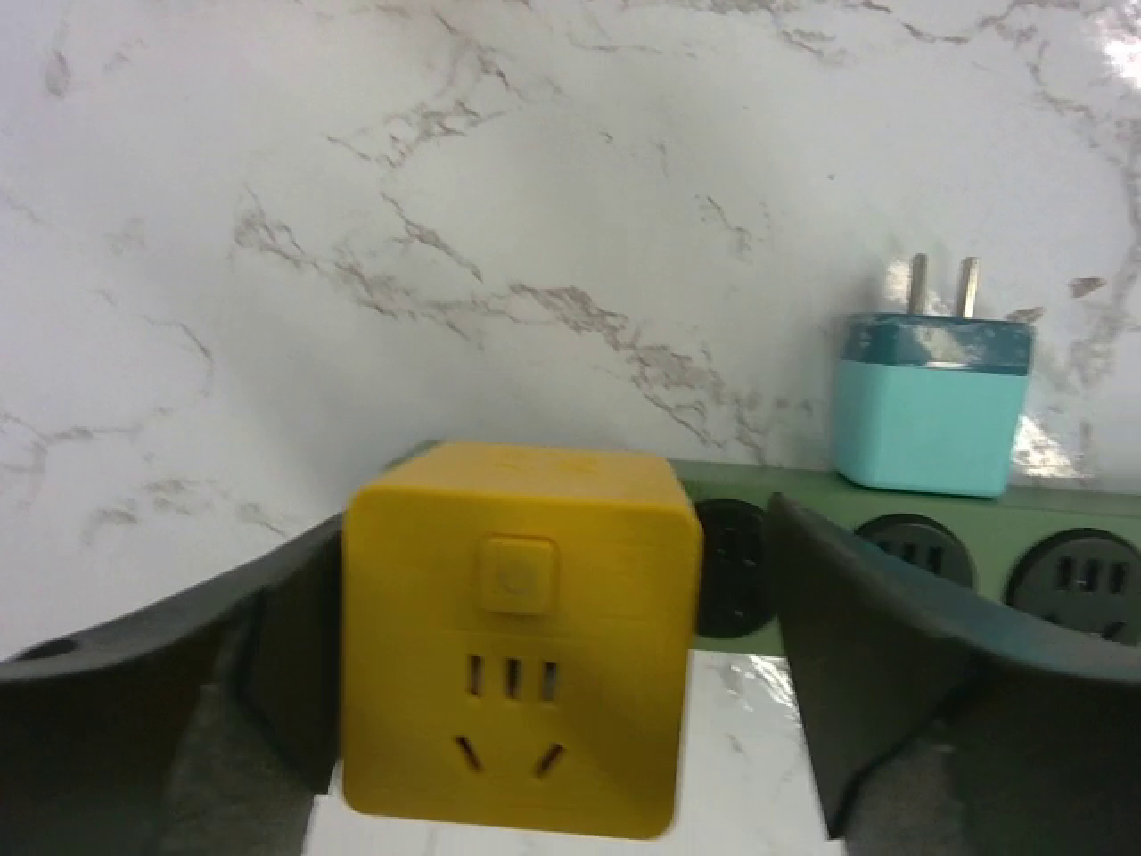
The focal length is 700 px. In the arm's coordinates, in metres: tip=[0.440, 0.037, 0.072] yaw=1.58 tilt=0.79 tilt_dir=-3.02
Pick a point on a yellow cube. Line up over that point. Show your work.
Yellow cube: at (521, 580)
Where the gripper would land: (572, 517)
Gap right in the image ≈ -0.003 m
Gap up in the image ≈ -0.002 m
Image right, in the arm's axes = (cos(yaw), sin(yaw)) = (cos(1.58), sin(1.58)) = (-0.009, 1.000)
Image up, in the arm's axes = (-sin(yaw), cos(yaw)) = (-1.000, -0.009)
Move = gap right · image right + gap up · image up = -0.003 · (-0.009, 1.000) + (-0.002) · (-1.000, -0.009) = (0.002, -0.003) m
Target = tip + move = (0.440, 0.037) + (0.002, -0.003) = (0.442, 0.034) m
Length of the move = √(0.002² + (-0.003)²) = 0.004 m
Lined up before the move (within 0.02 m)? 0.004 < 0.02, so yes
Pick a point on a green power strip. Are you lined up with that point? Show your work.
Green power strip: at (1001, 530)
Where the gripper would land: (572, 517)
Gap right in the image ≈ 0.104 m
Gap up in the image ≈ -0.010 m
Image right, in the arm's axes = (cos(yaw), sin(yaw)) = (cos(1.58), sin(1.58)) = (-0.009, 1.000)
Image up, in the arm's axes = (-sin(yaw), cos(yaw)) = (-1.000, -0.009)
Move = gap right · image right + gap up · image up = 0.104 · (-0.009, 1.000) + (-0.010) · (-1.000, -0.009) = (0.009, 0.104) m
Target = tip + move = (0.440, 0.037) + (0.009, 0.104) = (0.449, 0.141) m
Length of the move = √(0.009² + 0.104²) = 0.104 m
Lined up (within 0.02 m)? 0.104 ≥ 0.02, so no
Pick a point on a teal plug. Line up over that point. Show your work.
Teal plug: at (929, 384)
Where the gripper would land: (572, 517)
Gap right in the image ≈ 0.084 m
Gap up in the image ≈ 0.027 m
Image right, in the arm's axes = (cos(yaw), sin(yaw)) = (cos(1.58), sin(1.58)) = (-0.009, 1.000)
Image up, in the arm's axes = (-sin(yaw), cos(yaw)) = (-1.000, -0.009)
Move = gap right · image right + gap up · image up = 0.084 · (-0.009, 1.000) + 0.027 · (-1.000, -0.009) = (-0.028, 0.084) m
Target = tip + move = (0.440, 0.037) + (-0.028, 0.084) = (0.412, 0.121) m
Length of the move = √((-0.028)² + 0.084²) = 0.089 m
Lined up before the move (within 0.02 m)? 0.089 ≥ 0.02, so no
